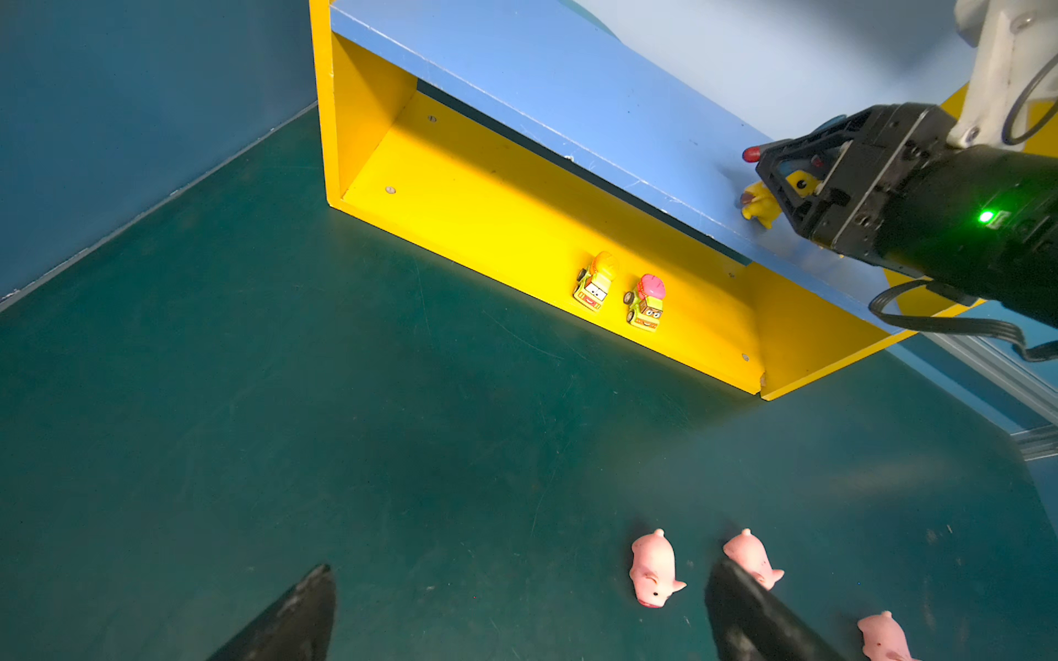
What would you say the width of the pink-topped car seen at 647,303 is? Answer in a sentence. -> The pink-topped car seen at 647,303 is approximately 3.9cm in width.
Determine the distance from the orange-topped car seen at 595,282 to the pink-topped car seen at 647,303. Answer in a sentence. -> The 3D distance between the orange-topped car seen at 595,282 and the pink-topped car seen at 647,303 comes to 5.7cm.
